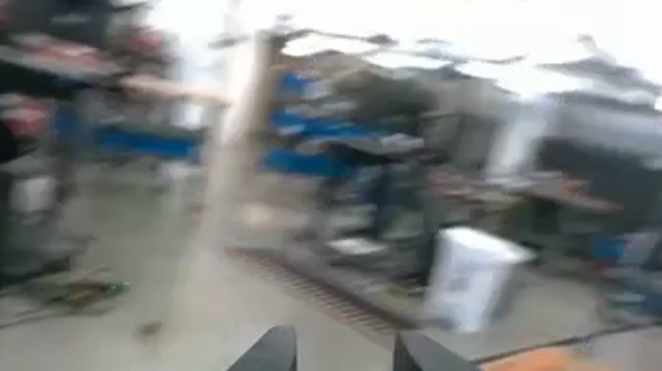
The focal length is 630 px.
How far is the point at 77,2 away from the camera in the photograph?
290.8 cm

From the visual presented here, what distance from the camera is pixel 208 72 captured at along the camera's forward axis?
4.83 m

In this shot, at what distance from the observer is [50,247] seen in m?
3.39

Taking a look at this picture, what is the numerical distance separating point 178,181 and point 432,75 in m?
2.35

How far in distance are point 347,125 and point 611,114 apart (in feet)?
6.87

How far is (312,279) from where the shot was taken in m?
4.25

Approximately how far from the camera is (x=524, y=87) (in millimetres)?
5179

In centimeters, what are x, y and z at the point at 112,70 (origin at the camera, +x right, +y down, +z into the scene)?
(-109.6, -57.5, 312.2)

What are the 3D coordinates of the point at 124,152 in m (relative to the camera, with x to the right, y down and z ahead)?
(-1.607, -0.251, 4.787)

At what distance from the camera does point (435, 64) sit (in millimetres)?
5125

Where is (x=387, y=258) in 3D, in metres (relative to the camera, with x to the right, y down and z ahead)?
(0.463, 0.613, 5.192)

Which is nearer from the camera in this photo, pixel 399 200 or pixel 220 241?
pixel 220 241

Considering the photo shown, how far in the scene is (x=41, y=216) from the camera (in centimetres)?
347.4

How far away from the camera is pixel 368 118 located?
522.3cm

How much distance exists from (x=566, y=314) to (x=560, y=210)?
871 mm

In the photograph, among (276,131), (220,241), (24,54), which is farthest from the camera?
(276,131)

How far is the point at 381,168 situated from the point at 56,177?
2679 mm

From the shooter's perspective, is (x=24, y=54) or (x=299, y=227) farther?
(x=299, y=227)

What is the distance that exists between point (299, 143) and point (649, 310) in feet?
13.90

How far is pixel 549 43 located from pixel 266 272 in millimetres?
2766

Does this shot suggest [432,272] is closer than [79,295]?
No

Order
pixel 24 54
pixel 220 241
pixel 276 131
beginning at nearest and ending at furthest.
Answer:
pixel 24 54 → pixel 220 241 → pixel 276 131

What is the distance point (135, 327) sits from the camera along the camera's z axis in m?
2.73
